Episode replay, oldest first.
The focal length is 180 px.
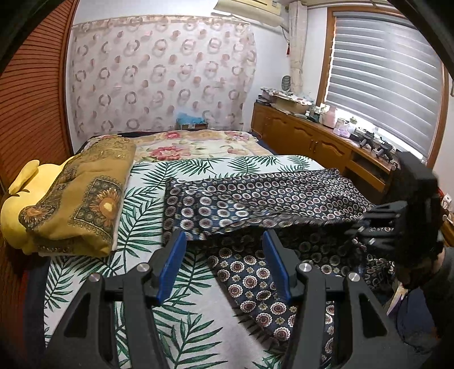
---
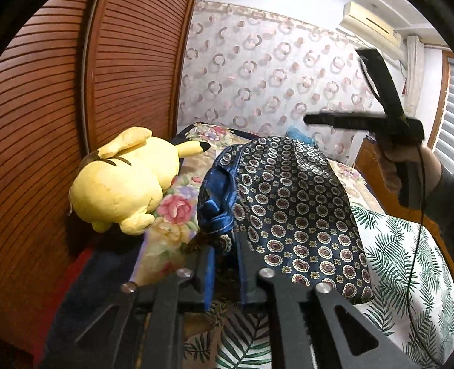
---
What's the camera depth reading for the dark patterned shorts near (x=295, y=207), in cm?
I'd estimate 19.6 cm.
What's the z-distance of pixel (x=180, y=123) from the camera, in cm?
I'd estimate 203.5 cm.
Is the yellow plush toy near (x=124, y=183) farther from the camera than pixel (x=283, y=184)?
Yes
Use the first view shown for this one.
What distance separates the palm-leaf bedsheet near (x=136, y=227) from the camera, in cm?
Somewhere near 23.6 cm.
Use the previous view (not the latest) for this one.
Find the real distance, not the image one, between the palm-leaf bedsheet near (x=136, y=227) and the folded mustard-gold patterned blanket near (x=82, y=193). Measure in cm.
Roughly 10.2 cm in a straight line.
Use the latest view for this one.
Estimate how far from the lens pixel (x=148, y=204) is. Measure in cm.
Depth: 41.6 cm.
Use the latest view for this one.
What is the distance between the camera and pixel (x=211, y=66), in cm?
165.6 cm.
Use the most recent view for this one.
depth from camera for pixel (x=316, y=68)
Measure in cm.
It's about 151.5 cm away.
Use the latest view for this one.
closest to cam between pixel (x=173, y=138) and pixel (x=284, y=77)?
Pixel (x=173, y=138) is closer to the camera.
